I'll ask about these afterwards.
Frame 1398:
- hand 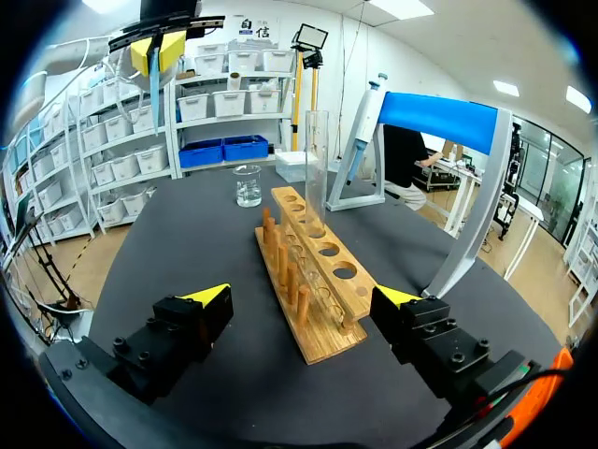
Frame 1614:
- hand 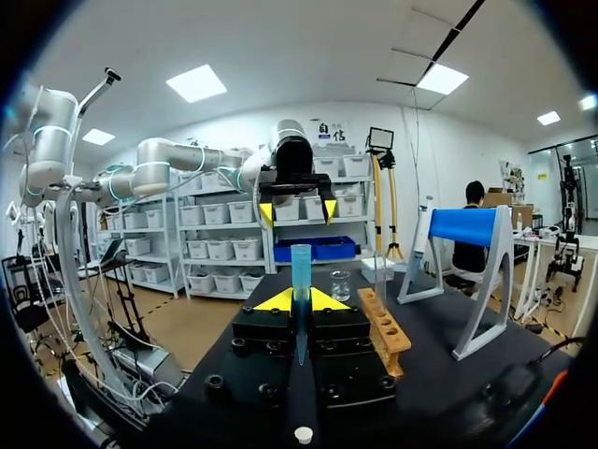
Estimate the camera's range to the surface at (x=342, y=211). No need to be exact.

2022 millimeters

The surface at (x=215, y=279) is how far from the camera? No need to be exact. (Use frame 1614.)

2133 millimeters

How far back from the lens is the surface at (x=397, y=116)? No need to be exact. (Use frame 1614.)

2462 millimeters

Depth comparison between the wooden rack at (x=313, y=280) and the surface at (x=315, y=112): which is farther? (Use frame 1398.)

The wooden rack at (x=313, y=280)

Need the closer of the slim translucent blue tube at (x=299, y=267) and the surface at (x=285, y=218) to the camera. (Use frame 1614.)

The slim translucent blue tube at (x=299, y=267)

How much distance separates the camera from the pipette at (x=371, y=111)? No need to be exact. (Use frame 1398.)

298 millimeters

